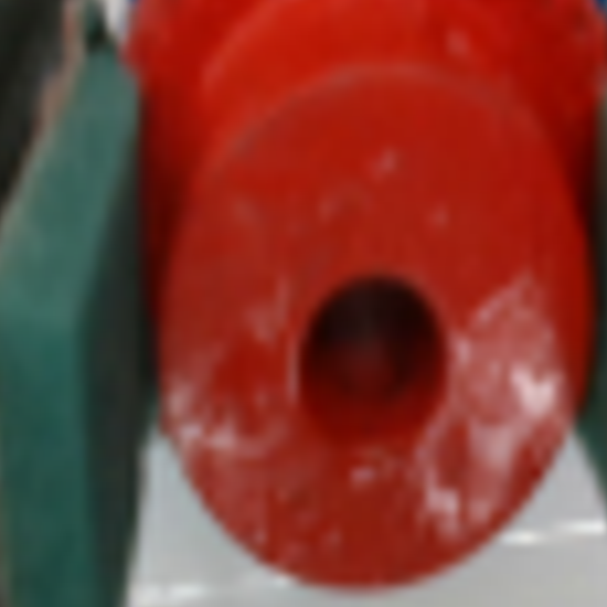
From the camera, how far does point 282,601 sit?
32.1cm

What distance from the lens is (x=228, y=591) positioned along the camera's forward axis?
12.52 inches

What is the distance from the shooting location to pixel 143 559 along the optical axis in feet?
1.02

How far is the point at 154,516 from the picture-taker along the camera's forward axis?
30.8 centimetres
